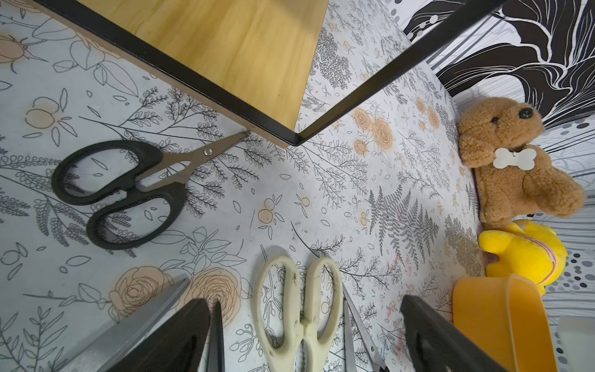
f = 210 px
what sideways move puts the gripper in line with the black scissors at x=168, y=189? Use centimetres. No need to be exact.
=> 8 centimetres to the left
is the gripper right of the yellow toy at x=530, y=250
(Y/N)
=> N
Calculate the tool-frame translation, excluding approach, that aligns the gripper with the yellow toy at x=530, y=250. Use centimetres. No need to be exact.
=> 37 centimetres to the right / 15 centimetres down
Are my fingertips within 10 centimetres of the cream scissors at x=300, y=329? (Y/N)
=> Y
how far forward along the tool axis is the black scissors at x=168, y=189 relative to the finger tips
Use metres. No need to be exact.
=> 0.06 metres
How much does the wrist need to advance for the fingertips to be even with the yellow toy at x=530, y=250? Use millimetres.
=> 195 millimetres
